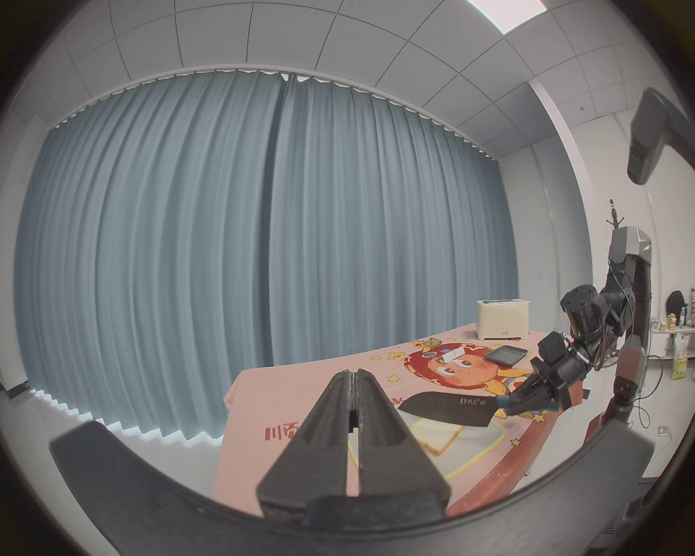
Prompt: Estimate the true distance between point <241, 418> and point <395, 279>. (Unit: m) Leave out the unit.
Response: 1.250

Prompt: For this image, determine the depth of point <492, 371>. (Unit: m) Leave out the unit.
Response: 0.421

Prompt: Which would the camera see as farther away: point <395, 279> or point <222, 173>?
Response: point <395, 279>

